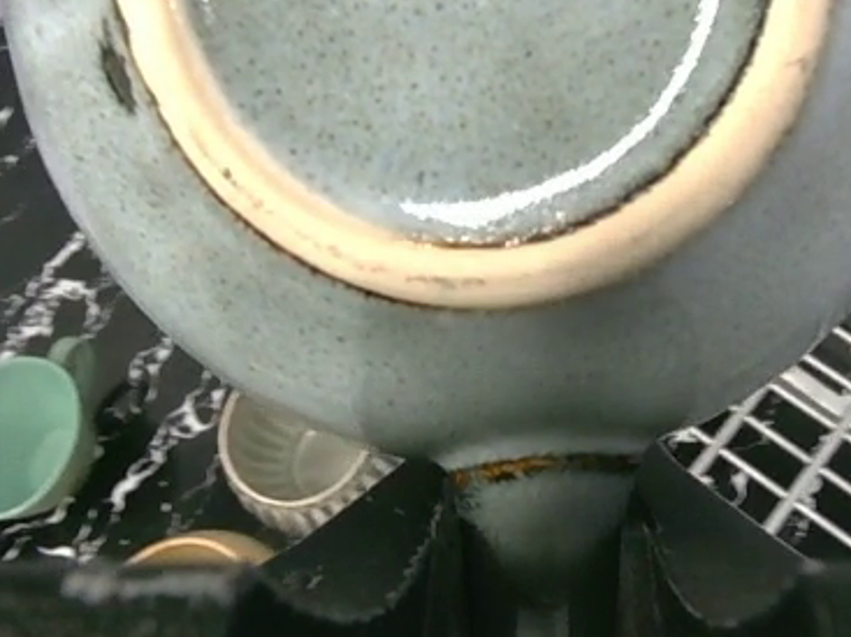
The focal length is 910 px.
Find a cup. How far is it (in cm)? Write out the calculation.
Location: (15, 434)
Opposite edges: (10, 360), (10, 517)
Apparent span = 517 - 360 = 157 px
Actual span ≈ 9.2 cm
Depth = focal length · actual span / apparent span = 910 · 9.2 / 157 = 53.3 cm
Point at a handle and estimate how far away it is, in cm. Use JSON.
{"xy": [70, 353], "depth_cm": 54.9}
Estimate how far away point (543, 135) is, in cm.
7.9
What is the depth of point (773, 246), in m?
0.085
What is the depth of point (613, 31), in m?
0.079
